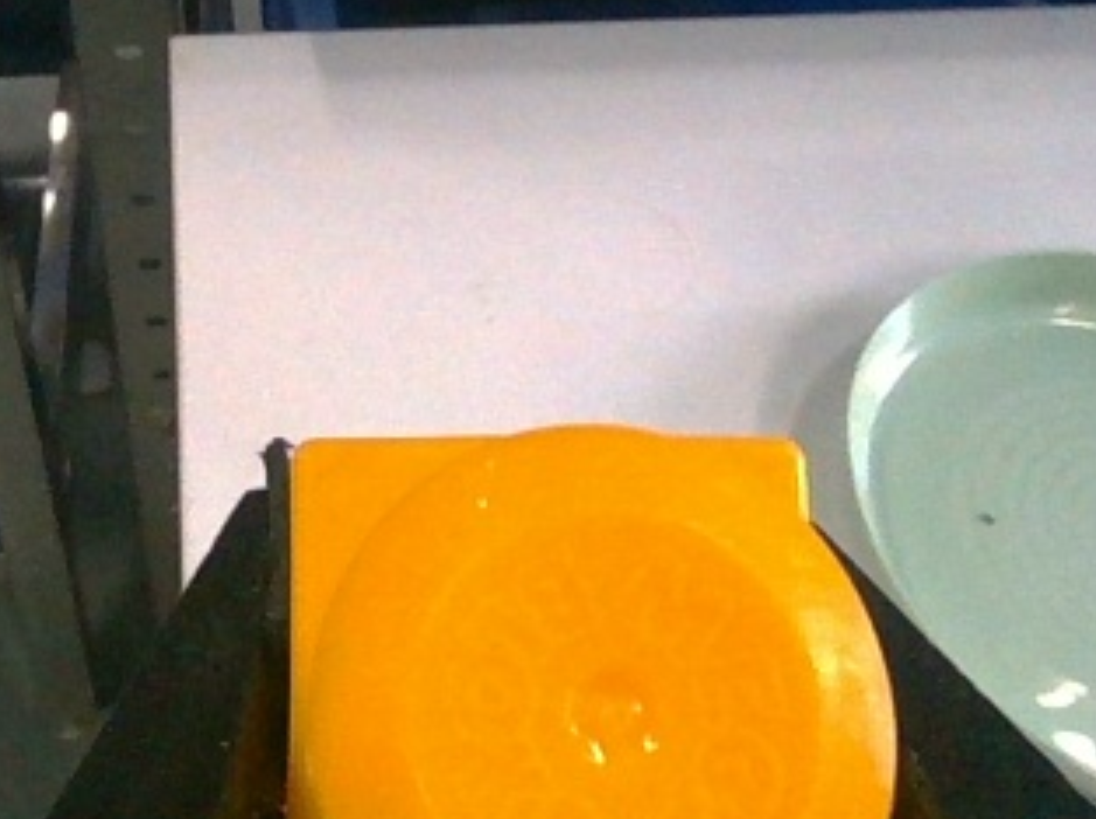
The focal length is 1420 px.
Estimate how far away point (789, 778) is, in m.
0.067
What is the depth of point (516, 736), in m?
0.065
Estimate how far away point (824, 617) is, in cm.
7.1
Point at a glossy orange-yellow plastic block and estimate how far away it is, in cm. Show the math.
Location: (579, 743)
Edge pixels: (288, 733), (894, 733)
Apparent size = 894 − 288 = 606 px
Actual size ≈ 3.0 cm
Depth = focal length × actual size / apparent size = 1420 × 3.0 / 606 = 7.0 cm
